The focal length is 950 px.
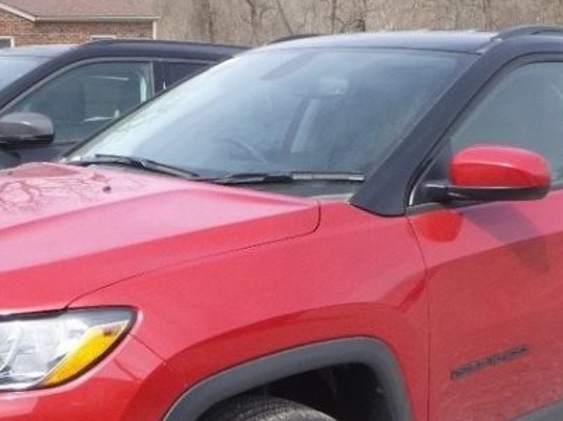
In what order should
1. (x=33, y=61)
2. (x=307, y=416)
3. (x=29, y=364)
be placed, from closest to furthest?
(x=29, y=364) → (x=307, y=416) → (x=33, y=61)

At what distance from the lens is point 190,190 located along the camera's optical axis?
9.54ft

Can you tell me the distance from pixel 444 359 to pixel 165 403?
3.37 ft

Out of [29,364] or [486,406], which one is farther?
[486,406]

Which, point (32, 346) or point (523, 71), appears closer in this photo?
point (32, 346)

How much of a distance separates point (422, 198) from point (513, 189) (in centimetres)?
27

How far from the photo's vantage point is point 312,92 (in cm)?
350

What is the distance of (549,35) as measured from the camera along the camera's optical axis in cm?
371

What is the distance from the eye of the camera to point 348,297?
261 centimetres

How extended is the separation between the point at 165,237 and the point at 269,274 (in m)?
0.29

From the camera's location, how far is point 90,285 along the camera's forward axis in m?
2.23

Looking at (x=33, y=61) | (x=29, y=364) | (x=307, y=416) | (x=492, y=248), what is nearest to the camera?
(x=29, y=364)

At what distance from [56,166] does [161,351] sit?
5.10 feet

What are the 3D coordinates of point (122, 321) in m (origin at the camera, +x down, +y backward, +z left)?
(0.26, -2.21, 0.37)

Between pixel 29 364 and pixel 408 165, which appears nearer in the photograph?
pixel 29 364

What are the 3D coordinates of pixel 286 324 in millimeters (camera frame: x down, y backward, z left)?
(299, -2461, -13)

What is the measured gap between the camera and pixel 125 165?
344cm

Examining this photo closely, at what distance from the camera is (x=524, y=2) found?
1237 inches

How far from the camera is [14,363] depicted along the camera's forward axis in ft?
7.05

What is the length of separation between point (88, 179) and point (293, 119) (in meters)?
0.75

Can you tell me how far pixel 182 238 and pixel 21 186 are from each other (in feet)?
3.06

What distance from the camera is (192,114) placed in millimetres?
3700

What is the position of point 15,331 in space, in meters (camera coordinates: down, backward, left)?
(0.28, -2.16, 0.61)
